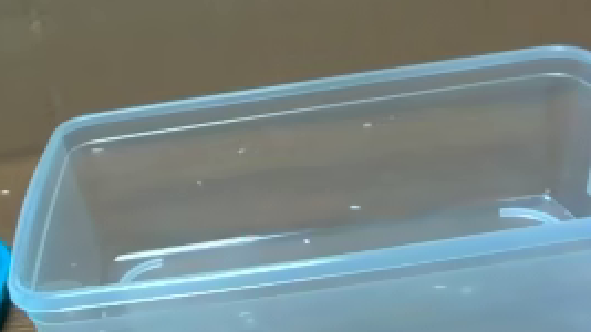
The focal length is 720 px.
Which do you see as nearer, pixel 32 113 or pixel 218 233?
pixel 218 233

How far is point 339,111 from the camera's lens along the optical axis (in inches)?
17.20

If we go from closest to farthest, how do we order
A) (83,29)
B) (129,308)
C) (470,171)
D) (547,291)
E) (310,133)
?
1. (129,308)
2. (547,291)
3. (310,133)
4. (470,171)
5. (83,29)

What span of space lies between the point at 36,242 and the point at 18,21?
32.4 cm

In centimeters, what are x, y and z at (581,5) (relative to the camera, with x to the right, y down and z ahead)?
(22.5, -12.9, 61.7)

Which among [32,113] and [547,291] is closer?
[547,291]

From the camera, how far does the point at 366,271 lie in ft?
0.904

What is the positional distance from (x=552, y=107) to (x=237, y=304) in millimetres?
260

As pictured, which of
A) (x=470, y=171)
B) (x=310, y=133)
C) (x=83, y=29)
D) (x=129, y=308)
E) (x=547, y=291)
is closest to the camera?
(x=129, y=308)

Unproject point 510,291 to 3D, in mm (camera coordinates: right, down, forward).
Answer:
(83, 49, 299)

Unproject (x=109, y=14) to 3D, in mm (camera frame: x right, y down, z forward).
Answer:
(-153, -125, 575)

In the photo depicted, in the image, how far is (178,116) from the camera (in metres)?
0.421

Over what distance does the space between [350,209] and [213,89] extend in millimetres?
203

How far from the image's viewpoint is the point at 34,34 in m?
0.576

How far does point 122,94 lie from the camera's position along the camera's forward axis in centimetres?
61.0

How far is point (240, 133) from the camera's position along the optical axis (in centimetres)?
43.1

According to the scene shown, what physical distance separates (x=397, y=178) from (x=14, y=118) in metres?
0.346

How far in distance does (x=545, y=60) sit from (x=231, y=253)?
218mm

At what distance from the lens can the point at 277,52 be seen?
60.8 centimetres

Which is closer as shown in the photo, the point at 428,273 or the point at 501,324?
the point at 428,273

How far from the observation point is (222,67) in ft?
1.998

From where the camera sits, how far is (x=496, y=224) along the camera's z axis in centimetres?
46.8

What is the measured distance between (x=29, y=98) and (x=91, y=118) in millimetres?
222
